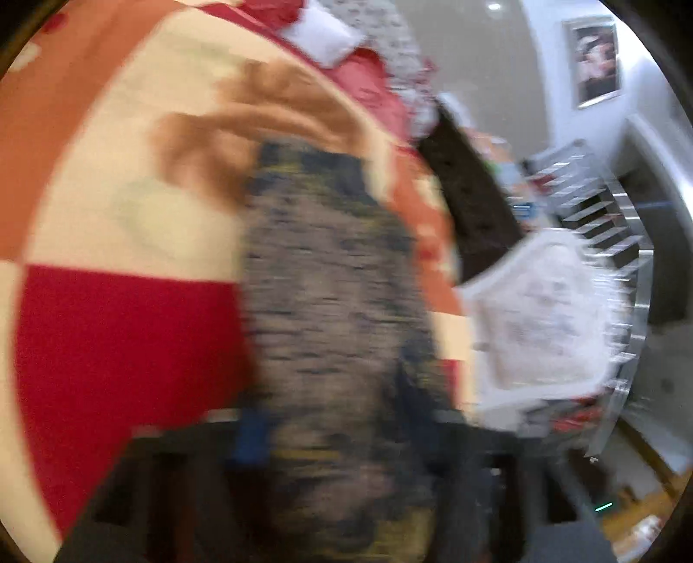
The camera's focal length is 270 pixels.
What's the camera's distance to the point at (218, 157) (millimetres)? about 132mm
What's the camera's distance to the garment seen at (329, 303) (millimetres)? about 121mm
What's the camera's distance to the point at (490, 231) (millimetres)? about 928mm
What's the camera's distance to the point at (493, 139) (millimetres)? about 1300mm
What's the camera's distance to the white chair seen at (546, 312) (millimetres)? about 564mm
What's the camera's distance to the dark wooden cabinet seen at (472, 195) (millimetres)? about 985mm
